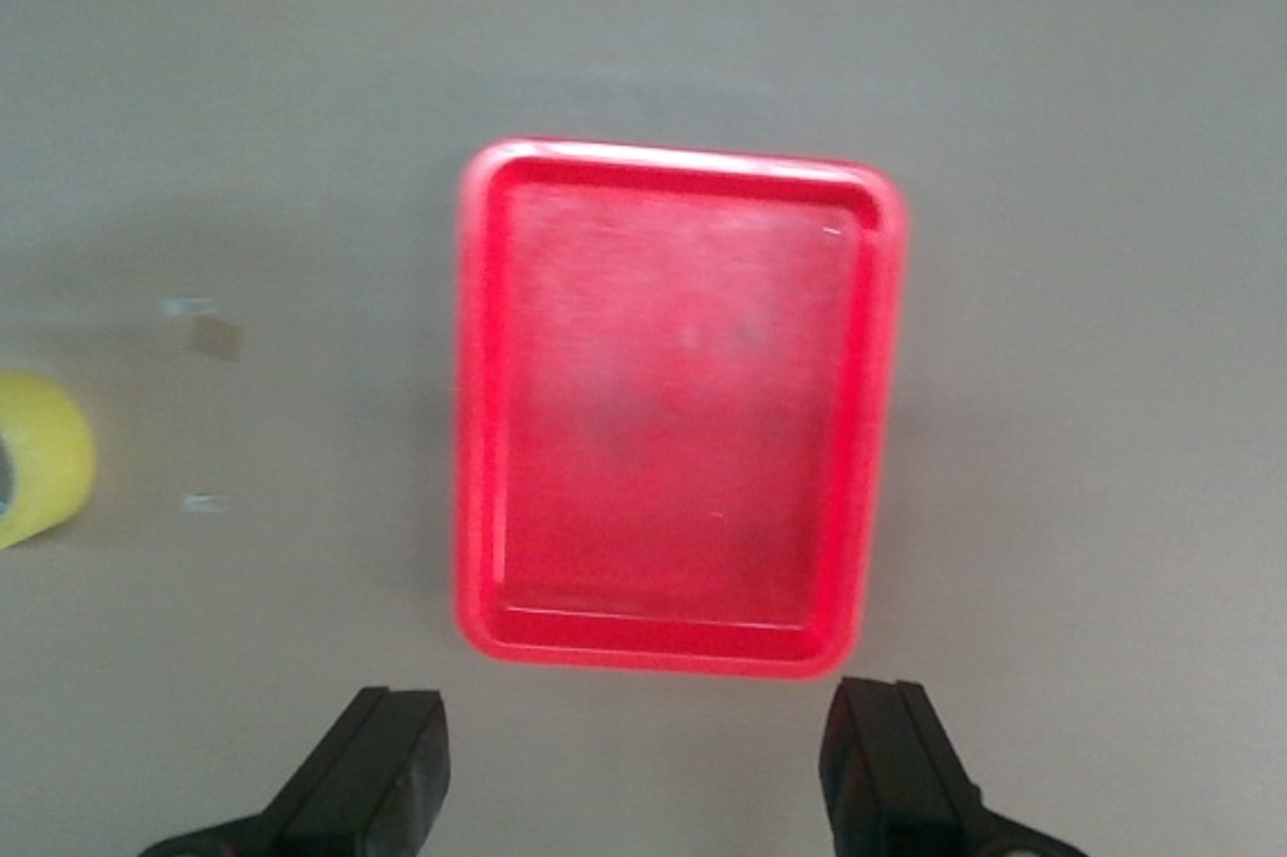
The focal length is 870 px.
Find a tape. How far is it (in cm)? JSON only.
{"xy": [23, 458], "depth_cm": 52.4}
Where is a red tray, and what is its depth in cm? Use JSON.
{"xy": [671, 402], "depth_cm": 56.7}
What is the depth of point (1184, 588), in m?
0.60
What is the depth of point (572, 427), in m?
0.57
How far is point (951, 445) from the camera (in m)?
0.58
